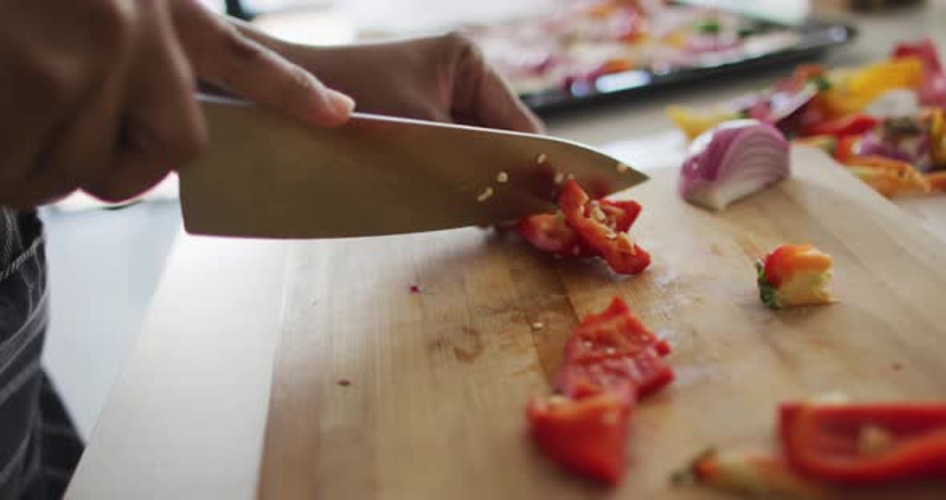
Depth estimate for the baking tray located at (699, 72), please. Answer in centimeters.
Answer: About 75 centimeters from the camera.
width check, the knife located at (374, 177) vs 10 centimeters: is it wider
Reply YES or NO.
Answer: NO.
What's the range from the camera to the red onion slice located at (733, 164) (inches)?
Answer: Approximately 21 inches.
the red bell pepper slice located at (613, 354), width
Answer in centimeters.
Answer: About 4 centimeters, judging by the image.
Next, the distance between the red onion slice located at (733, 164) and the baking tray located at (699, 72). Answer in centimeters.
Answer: Best guess: 24 centimeters.
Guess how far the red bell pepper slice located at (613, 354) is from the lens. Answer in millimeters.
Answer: Roughly 424 millimeters from the viewpoint.
